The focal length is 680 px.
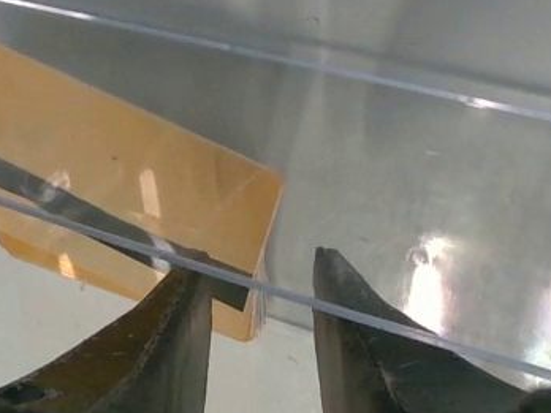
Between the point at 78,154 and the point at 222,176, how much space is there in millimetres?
37

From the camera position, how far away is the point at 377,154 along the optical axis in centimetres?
15.2

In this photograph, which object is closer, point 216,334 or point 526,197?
point 526,197

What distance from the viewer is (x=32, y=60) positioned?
0.164m

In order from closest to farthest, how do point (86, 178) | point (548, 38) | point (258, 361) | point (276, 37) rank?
point (548, 38) < point (276, 37) < point (86, 178) < point (258, 361)

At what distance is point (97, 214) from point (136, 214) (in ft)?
0.036

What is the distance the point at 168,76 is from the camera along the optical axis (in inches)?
6.32

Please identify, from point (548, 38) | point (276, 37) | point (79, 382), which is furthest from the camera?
point (276, 37)

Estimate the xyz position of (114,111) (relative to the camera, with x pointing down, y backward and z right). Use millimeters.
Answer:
(-22, -159, -38)

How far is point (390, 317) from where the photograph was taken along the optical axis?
0.349ft

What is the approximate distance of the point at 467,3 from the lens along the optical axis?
0.407 ft

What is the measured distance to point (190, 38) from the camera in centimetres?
15.1

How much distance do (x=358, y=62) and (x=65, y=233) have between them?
9.0cm

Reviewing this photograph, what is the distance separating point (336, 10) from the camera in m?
0.134

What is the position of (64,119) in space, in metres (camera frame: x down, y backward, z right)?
(-0.021, -0.163, -0.051)

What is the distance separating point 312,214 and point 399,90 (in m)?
0.043

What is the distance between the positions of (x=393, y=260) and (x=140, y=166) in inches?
2.60

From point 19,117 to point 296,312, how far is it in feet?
0.301

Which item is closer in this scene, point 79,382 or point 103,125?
point 79,382

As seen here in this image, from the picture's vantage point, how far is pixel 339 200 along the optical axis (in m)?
0.164

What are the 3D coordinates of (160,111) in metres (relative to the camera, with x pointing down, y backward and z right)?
(-0.024, -0.169, -0.029)

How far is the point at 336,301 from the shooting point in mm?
113

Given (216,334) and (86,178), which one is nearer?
(86,178)
